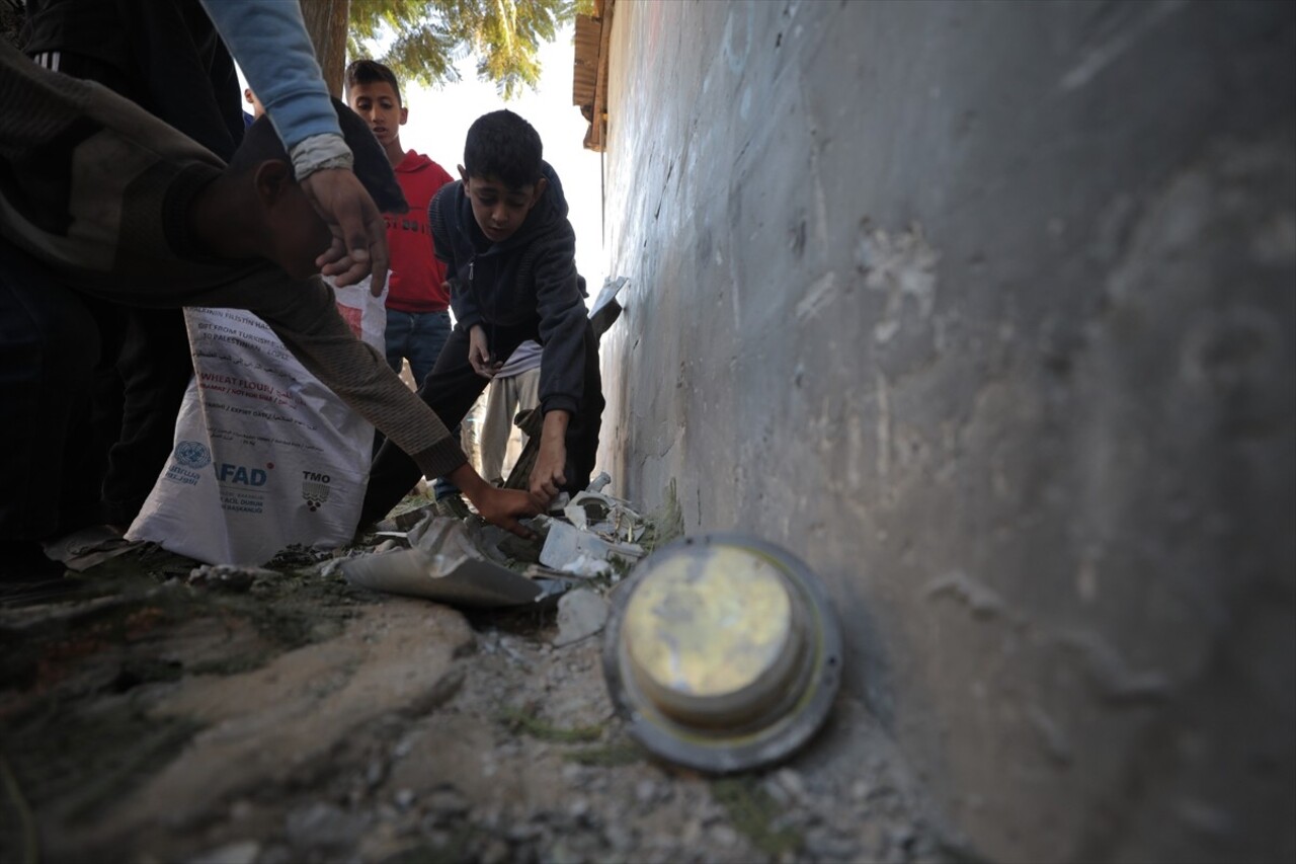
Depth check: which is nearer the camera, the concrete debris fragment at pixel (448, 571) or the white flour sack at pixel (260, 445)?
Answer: The concrete debris fragment
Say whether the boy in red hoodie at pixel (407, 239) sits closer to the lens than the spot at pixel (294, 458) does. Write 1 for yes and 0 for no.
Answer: 0
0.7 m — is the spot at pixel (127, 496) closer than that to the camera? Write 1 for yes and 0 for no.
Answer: 0
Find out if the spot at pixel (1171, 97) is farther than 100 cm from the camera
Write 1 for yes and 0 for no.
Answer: 0
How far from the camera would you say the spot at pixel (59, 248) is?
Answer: About 102.0 cm
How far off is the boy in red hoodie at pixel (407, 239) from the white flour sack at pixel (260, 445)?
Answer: About 108.6 cm
